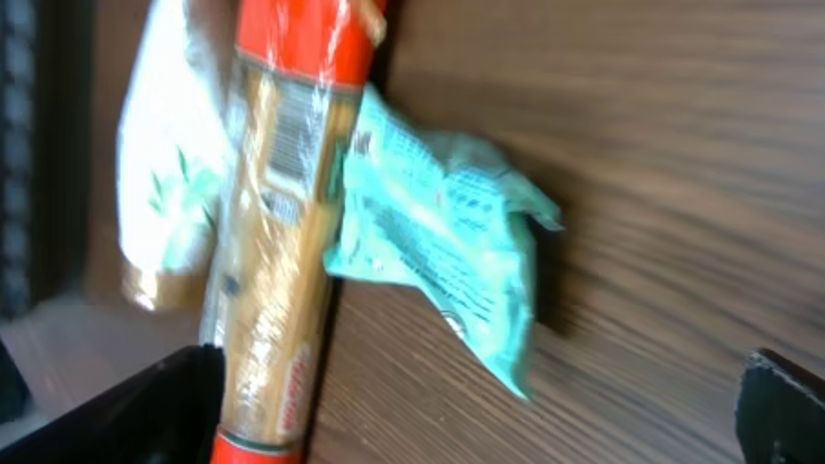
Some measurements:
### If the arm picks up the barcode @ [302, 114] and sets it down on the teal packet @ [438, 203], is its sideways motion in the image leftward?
no

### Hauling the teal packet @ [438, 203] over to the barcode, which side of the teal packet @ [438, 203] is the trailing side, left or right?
right

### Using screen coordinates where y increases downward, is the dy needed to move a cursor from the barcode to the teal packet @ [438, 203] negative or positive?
positive

